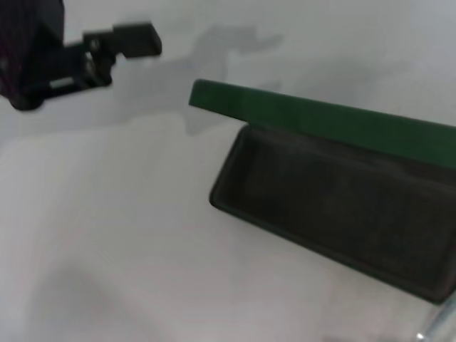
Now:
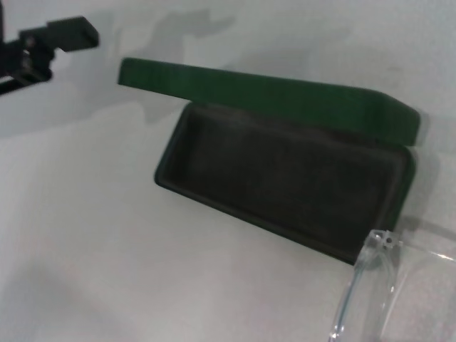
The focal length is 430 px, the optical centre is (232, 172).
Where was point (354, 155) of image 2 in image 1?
[425, 188]
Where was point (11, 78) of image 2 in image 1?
[72, 80]
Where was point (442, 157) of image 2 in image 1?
out of view
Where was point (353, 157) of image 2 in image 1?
[423, 189]
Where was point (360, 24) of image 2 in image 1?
[430, 59]
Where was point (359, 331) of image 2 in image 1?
out of view
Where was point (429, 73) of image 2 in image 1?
out of view
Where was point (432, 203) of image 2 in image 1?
out of view
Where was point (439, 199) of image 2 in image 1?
out of view
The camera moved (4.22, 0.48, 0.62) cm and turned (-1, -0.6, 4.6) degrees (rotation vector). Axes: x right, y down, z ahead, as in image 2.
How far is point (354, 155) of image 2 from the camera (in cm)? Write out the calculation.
Match in image 1: (425, 188)
Lens distortion: small
Corrected for the turn = (425, 188) rotated by (1, 0.6, -4.6) degrees = (431, 165)
Disparity in x = 431 - 354 = 77 px
Pixels from centre = 431 - 232 = 199 px
Depth = (focal length * move right - pixels from centre * move ahead) / disparity = (430 * 4.22 - 199 * 0.62) / 77 = (1814.6 - 123.38) / 77 = 1691.22 / 77 = 22.0 cm
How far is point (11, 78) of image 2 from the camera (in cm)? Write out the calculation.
Match in image 1: (72, 80)
Lens distortion: small
Corrected for the turn = (72, 80) rotated by (1, 0.6, -4.6) degrees = (69, 85)
Disparity in x = 69 - 11 = 58 px
Pixels from centre = 69 - 232 = -163 px
Depth = (focal length * move right - pixels from centre * move ahead) / disparity = (430 * 4.22 - (-163) * 0.62) / 58 = (1814.6 - (-101.06)) / 58 = 1915.66 / 58 = 33.0 cm
